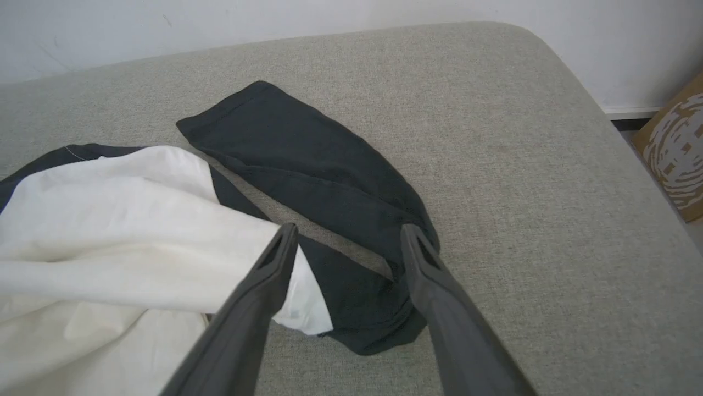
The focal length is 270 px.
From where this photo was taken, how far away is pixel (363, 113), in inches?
approximately 10.1 inches
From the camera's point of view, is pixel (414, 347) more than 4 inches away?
yes
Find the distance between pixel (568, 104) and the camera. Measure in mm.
approximately 263 millimeters
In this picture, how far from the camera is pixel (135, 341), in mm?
approximately 170 millimeters
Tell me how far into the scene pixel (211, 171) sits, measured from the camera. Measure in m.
approximately 0.204 meters
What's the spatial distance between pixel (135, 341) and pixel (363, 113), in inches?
approximately 9.6 inches
